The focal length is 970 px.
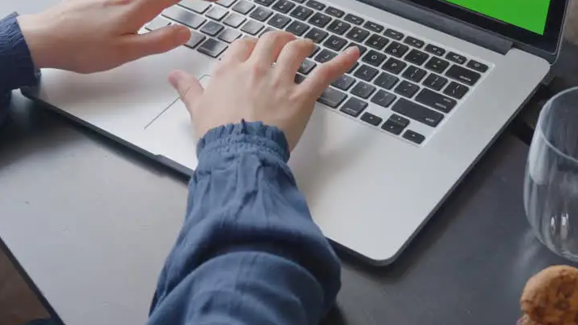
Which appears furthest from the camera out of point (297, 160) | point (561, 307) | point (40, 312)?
point (40, 312)

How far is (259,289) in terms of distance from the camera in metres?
0.61

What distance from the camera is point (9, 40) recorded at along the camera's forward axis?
2.69 ft

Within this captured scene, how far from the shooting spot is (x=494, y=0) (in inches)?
31.4

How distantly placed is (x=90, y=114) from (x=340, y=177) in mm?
225

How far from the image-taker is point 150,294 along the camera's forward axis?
684mm

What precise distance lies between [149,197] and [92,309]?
110mm

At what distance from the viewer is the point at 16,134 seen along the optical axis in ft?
2.68

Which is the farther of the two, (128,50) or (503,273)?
(128,50)

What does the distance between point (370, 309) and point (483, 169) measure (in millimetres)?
156

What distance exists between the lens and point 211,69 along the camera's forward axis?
0.84 meters

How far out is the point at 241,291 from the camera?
608 millimetres

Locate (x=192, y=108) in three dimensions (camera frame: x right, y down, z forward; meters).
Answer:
(-0.08, -0.04, 0.77)

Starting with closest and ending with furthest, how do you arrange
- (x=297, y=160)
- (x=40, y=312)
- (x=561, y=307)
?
(x=561, y=307)
(x=297, y=160)
(x=40, y=312)

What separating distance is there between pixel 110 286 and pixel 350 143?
0.21 m

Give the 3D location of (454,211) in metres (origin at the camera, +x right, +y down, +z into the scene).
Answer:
(0.12, 0.04, 0.71)

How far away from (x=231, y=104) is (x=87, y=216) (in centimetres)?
14

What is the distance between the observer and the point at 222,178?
2.21 ft

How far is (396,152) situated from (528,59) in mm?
151

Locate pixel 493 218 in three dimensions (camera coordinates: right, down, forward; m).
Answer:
(0.15, 0.04, 0.71)

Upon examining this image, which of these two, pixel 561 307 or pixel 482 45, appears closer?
pixel 561 307

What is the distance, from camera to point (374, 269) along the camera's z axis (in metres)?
0.68
